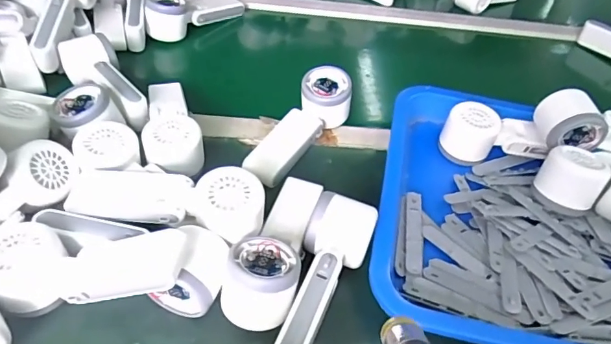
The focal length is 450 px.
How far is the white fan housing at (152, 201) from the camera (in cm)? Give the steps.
Opposite edges: (75, 180), (263, 215)
Physical size ≈ 16.4 cm
Apparent size = sqrt((263 - 75)^2 + (215 - 180)^2) = 191 px
Depth = focal length * physical size / apparent size = 450 * 16.4 / 191 = 38.6 cm
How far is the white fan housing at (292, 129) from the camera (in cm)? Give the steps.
Opposite edges: (344, 70), (263, 184)
Physical size ≈ 15.8 cm
Apparent size = sqrt((344 - 263)^2 + (184 - 70)^2) = 140 px
Depth = focal length * physical size / apparent size = 450 * 15.8 / 140 = 50.8 cm
